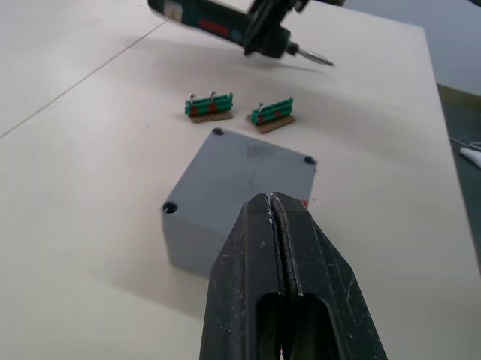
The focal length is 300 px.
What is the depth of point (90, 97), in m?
0.300
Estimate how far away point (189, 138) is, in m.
0.273
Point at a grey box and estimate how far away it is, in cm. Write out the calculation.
Location: (234, 168)
Edges: (189, 270), (273, 146)
Size in pixels = √((273 − 189)² + (270 − 146)²) = 150 px
Real size ≈ 9.7 cm
Depth = focal length × real size / size in pixels = 300 × 9.7 / 150 = 19.4 cm
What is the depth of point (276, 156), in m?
0.192
